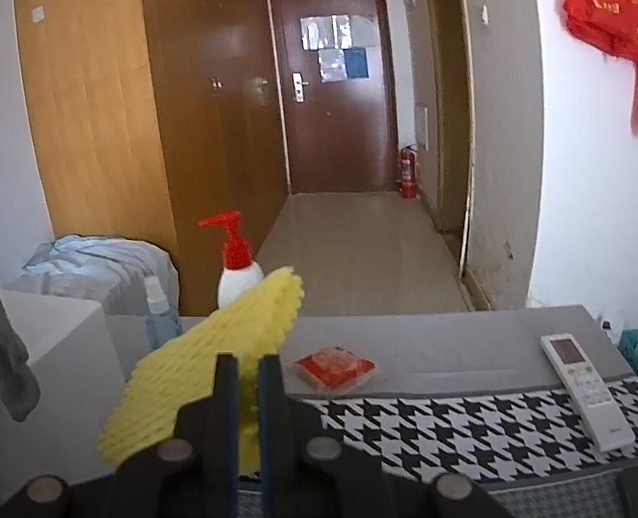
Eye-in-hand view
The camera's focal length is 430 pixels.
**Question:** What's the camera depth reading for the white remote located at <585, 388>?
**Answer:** approx. 37.8 cm

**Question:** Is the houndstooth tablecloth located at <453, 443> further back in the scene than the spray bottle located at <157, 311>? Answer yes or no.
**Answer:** no

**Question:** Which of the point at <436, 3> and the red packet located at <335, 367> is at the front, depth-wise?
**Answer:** the red packet located at <335, 367>

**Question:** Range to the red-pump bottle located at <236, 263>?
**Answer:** approx. 39.6 cm

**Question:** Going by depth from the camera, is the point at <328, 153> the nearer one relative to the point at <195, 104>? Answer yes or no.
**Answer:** no

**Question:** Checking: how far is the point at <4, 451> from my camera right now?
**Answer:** approx. 19.8 cm

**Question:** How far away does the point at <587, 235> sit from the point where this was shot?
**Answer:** approx. 125.6 cm

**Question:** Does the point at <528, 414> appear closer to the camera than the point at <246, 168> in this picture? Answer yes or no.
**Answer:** yes

